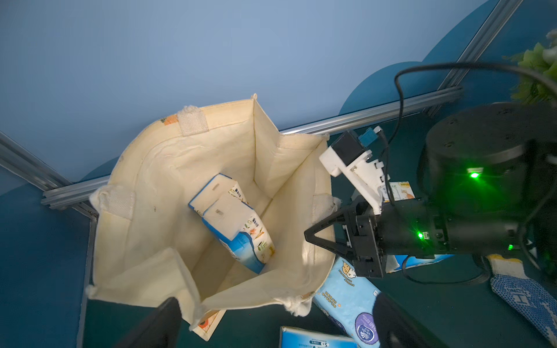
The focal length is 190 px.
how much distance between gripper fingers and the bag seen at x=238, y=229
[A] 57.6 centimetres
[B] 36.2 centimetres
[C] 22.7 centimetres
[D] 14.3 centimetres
[C]
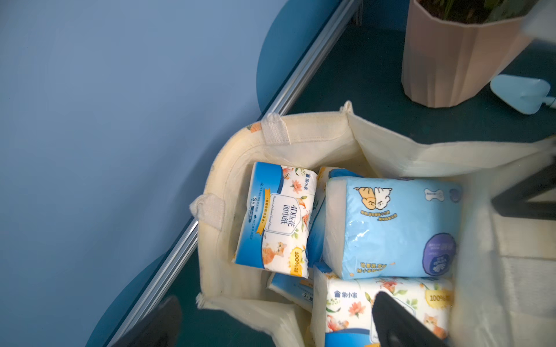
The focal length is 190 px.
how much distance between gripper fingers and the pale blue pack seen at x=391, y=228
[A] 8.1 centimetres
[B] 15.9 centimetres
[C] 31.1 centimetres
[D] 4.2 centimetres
[B]
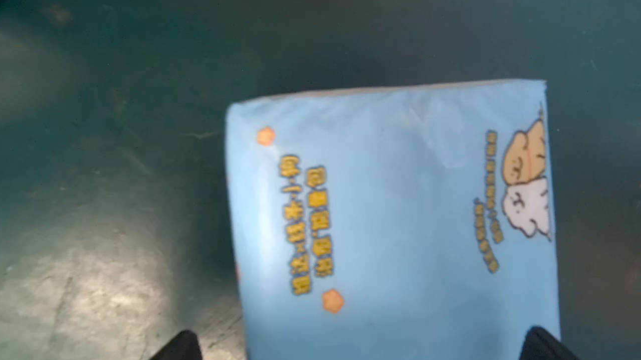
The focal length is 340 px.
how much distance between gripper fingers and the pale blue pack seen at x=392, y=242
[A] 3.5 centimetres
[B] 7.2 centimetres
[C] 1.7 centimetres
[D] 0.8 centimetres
[A]
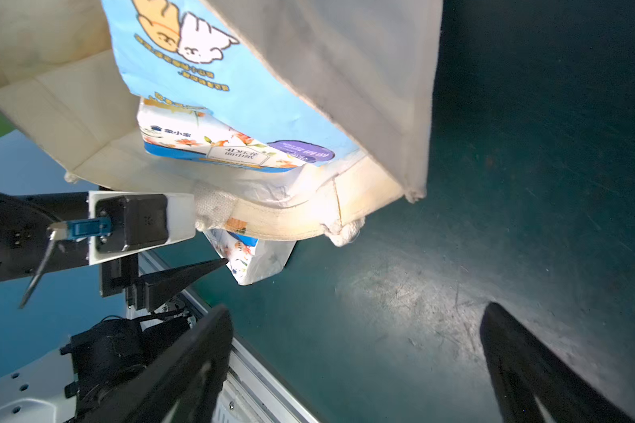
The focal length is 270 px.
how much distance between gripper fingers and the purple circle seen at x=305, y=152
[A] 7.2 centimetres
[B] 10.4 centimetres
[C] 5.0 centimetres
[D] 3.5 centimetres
[B]
